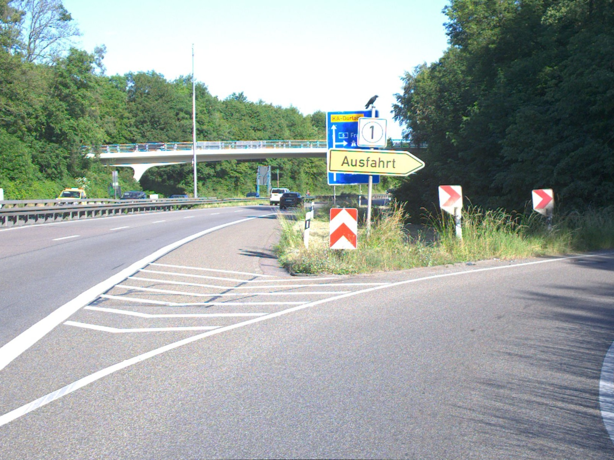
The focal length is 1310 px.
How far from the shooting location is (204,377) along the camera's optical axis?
11.0 meters

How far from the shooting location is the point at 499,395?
1063 centimetres

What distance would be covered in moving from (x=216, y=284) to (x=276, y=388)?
1063 cm

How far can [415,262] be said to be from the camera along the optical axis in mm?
25675

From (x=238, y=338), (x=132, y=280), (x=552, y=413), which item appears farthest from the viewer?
(x=132, y=280)

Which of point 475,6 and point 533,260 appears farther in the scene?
point 475,6

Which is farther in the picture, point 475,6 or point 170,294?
point 475,6

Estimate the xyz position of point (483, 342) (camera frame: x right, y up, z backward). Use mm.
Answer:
(1951, -1240, -14560)

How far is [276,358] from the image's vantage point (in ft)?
40.5

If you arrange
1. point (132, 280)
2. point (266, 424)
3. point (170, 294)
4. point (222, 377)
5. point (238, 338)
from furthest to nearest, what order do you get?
point (132, 280) → point (170, 294) → point (238, 338) → point (222, 377) → point (266, 424)

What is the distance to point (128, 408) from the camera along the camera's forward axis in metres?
9.40

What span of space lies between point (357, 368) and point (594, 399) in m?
2.28

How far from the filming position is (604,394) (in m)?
11.1

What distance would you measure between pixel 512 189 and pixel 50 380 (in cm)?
4575

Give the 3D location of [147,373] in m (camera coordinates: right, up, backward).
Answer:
(-1.35, -1.21, -11.11)

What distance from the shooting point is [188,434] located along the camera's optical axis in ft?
27.9

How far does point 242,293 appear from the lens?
765 inches

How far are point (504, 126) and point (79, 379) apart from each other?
44.7 metres

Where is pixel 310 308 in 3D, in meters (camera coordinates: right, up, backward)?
(0.05, -1.04, -17.55)

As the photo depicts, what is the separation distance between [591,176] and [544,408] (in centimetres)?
4148

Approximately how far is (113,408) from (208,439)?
130 centimetres

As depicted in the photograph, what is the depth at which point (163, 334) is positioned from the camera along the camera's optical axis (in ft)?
46.3

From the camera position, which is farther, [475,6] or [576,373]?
[475,6]
